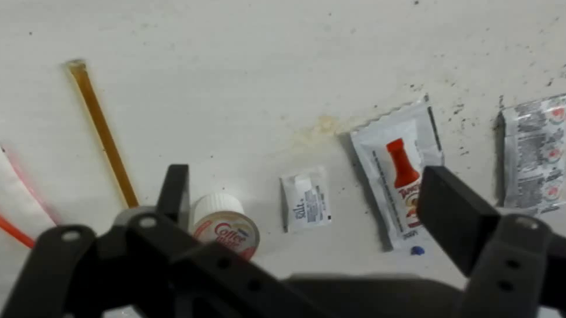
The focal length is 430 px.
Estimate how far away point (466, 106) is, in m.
0.22
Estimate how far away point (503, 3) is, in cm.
20.3
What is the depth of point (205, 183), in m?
0.23
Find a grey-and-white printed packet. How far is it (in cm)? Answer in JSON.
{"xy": [537, 153], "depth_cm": 23.3}
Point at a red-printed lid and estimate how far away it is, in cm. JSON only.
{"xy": [228, 233], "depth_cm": 21.1}
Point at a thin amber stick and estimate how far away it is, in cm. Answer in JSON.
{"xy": [103, 134], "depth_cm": 21.4}
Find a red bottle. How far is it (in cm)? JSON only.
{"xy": [403, 169], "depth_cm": 22.8}
